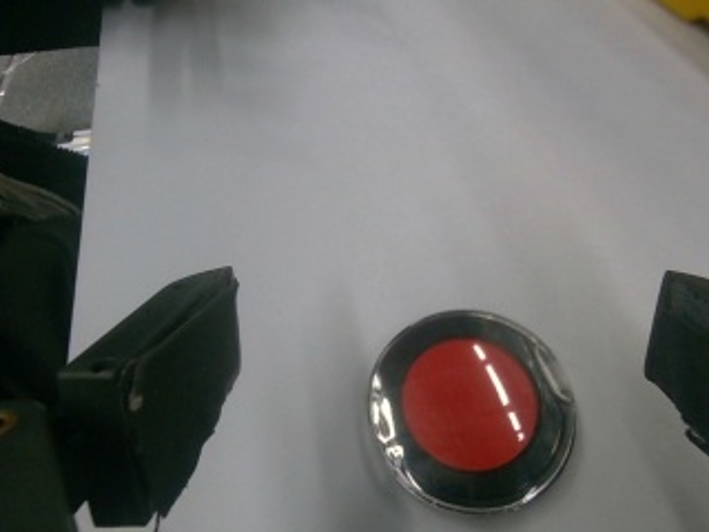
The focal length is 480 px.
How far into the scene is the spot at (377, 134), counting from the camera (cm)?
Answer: 22.7
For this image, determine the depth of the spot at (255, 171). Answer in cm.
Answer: 21.8
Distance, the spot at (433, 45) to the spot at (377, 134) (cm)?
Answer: 8.2
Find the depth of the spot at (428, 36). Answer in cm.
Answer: 27.5
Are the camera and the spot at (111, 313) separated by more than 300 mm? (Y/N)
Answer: N.
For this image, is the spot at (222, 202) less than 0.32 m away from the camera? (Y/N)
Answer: Y.
